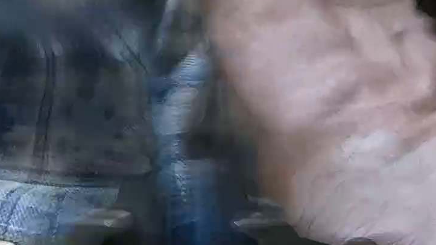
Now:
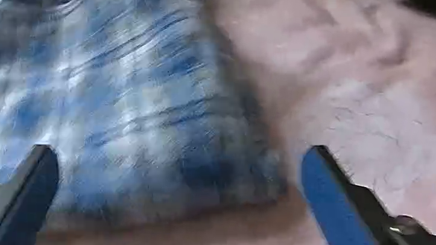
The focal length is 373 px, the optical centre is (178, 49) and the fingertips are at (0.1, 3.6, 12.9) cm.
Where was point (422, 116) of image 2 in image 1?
out of view
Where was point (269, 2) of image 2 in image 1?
[282, 14]
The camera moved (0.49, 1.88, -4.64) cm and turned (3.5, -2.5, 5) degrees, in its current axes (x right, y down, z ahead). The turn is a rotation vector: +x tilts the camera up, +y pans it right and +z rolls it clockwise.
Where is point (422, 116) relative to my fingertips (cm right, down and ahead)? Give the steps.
Match in image 1: out of view, so can't triangulate
Depth ~ 15.3 cm
Right of the camera ~ 12.1 cm
Down from the camera ~ 3.3 cm
From the fingertips = (right, down, depth) - fingertips = (12.1, 3.3, 15.3) - (0.1, 3.6, 12.9) = (12.0, -0.3, 2.4) cm
If I closed now, would that point be between the fingertips? no
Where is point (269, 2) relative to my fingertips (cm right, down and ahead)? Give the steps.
Match in image 1: (282, 14)
Lens distortion: small
Corrected for the turn = (282, 14) rotated by (-3.5, 2.5, -5) degrees = (297, 27)
Parallax in x = 297 - 269 = 28 px
Pixels from centre = 297 - 178 = 119 px
Depth = (focal length * move right - pixels from centre * move ahead) / parallax = (373 * 0.49 - 119 * (-4.64)) / 28 = (182.77 - (-552.16)) / 28 = 734.93 / 28 = 26.2 cm
Right of the camera ~ 6.6 cm
Down from the camera ~ -3.4 cm
From the fingertips = (right, down, depth) - fingertips = (6.6, -3.4, 26.2) - (0.1, 3.6, 12.9) = (6.5, -7.0, 13.3) cm
If I closed now, would that point be between the fingertips? no
